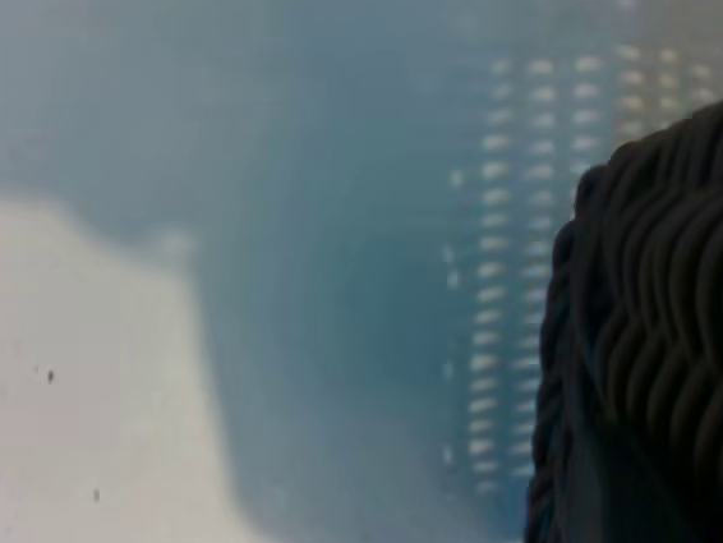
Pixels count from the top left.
**Question:** If I drew a straight line from the surface at (33, 192) to the surface at (27, 110), how long would it be?
**Answer:** approximately 1.6 centimetres

**Question:** how far away is the surface at (33, 192) from the camera in this shot
**Answer:** approximately 13.5 centimetres

**Question:** In three-dimensional space, how far apart are the surface at (55, 249) and the surface at (37, 220)?
**Answer:** approximately 0.7 centimetres

**Question:** How far does the surface at (27, 110) lie from the point of view of this shot?
**Answer:** approximately 13.0 centimetres

**Question:** In this picture, how far from the camera is the surface at (37, 220)?
**Answer:** approximately 13.7 centimetres

**Question:** I'm checking: the surface at (55, 249) further than 9 centimetres from the camera?
**Answer:** yes

